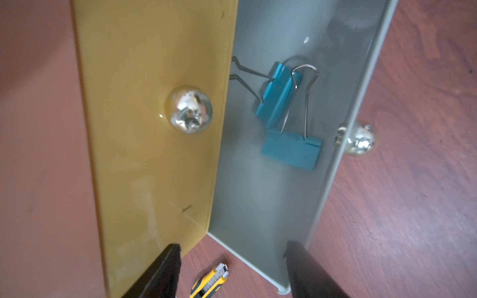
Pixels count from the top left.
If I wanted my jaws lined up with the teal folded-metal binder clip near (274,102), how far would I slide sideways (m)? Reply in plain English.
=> For the fingers to line up with the teal folded-metal binder clip near (274,102), the hand should shift 0.044 metres to the right.
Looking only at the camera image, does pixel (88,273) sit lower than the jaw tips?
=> Yes.
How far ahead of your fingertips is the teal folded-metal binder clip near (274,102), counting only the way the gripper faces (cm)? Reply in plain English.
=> To be level with the teal folded-metal binder clip near (274,102), the gripper must still advance 13.1 centimetres.
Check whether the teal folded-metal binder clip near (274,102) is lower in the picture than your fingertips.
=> No.
